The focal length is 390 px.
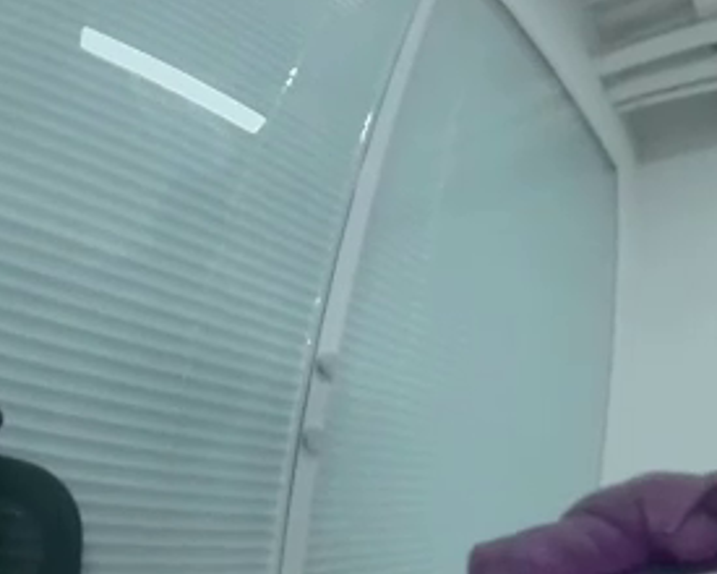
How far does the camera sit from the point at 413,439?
66.2 cm

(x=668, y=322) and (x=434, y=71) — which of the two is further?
(x=668, y=322)

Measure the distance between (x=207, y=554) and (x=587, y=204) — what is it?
147.0 cm

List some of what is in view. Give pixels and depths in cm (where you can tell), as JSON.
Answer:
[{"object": "cloth", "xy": [627, 533], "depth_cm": 8.6}, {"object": "chair", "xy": [40, 564]}]

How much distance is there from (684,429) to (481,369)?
0.875 metres

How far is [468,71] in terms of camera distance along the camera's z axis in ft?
3.181

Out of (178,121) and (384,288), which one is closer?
(178,121)

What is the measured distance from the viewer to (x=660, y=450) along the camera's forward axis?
98.9 centimetres

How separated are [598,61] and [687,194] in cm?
72.3

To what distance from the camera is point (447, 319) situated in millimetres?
771

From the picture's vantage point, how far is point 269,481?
1.673 feet

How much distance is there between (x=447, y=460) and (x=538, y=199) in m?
0.775

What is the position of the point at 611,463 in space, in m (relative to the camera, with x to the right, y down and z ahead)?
(0.875, 0.583, 1.083)

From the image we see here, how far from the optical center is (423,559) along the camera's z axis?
2.010 feet

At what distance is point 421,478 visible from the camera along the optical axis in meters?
0.654

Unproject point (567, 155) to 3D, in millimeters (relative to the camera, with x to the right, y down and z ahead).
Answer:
(673, -479, 1236)

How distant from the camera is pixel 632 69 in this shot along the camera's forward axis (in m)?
1.510

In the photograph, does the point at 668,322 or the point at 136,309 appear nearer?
the point at 136,309
